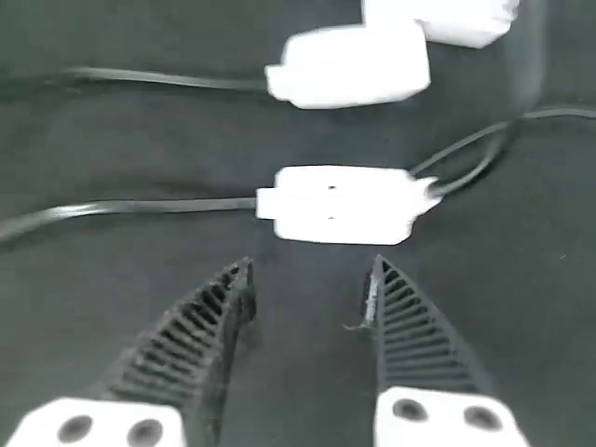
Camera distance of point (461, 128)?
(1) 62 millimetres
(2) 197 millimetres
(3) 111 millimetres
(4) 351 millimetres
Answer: 2
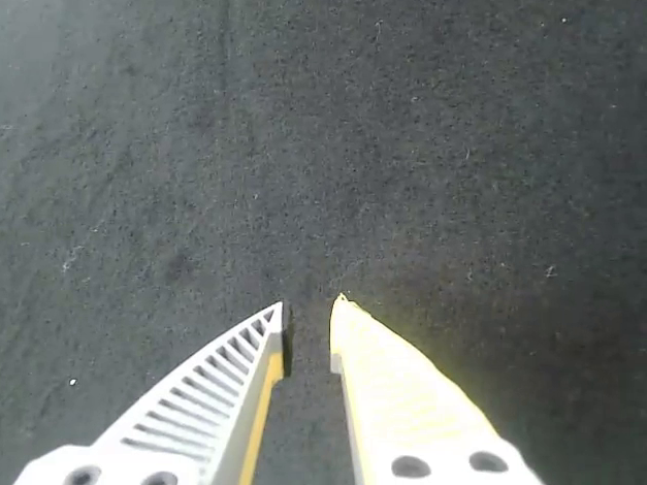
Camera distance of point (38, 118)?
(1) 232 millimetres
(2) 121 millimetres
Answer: 1
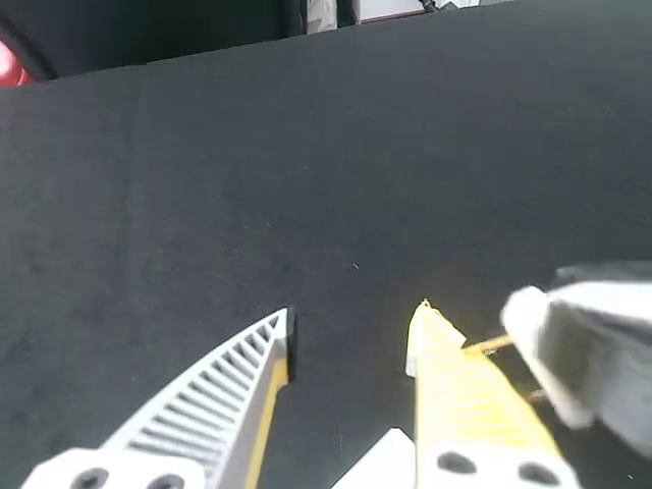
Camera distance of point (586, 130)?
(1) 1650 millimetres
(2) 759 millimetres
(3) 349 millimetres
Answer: 3
